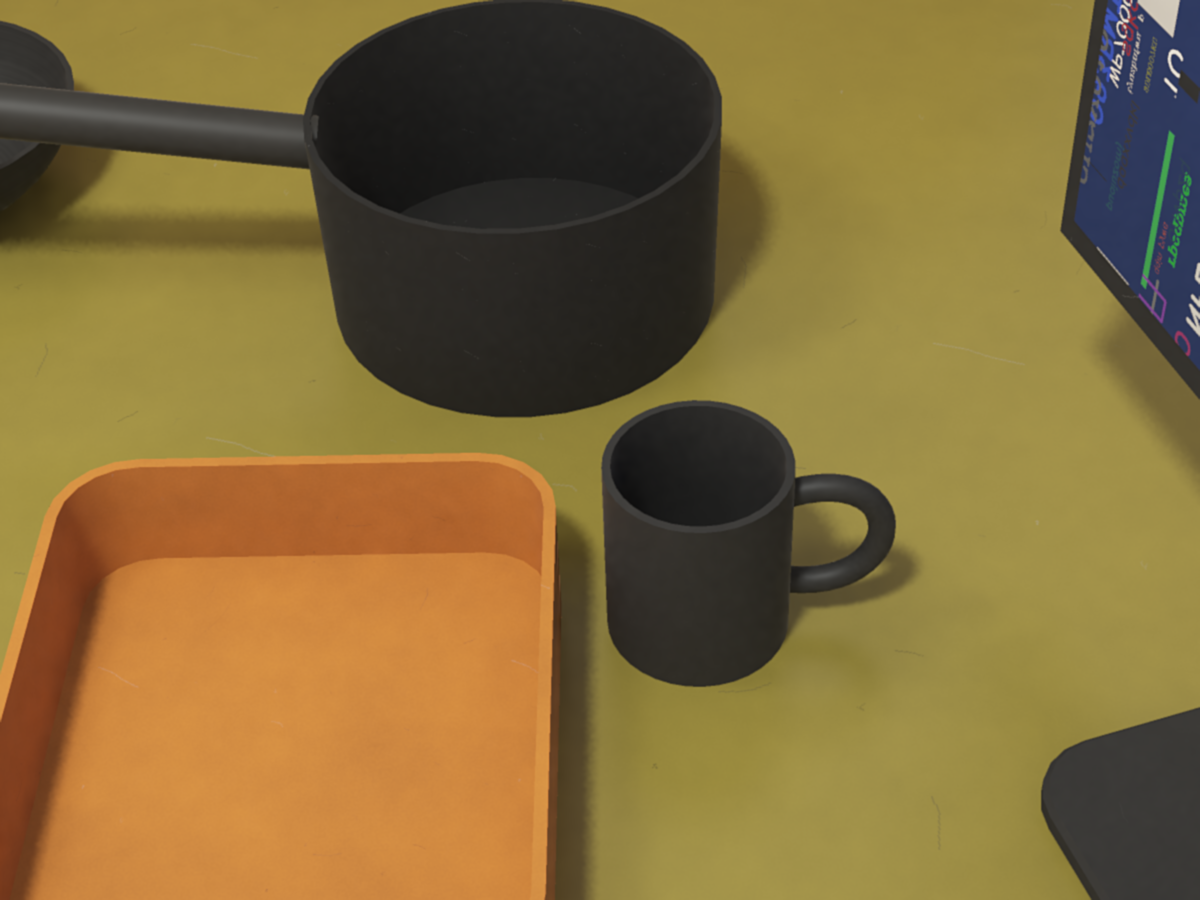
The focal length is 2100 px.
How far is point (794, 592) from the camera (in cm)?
75.8
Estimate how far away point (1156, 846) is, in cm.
68.0
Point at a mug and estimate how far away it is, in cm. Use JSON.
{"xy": [716, 574], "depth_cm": 71.0}
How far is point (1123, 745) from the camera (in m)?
0.711
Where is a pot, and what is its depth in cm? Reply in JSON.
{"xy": [480, 159], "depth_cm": 96.2}
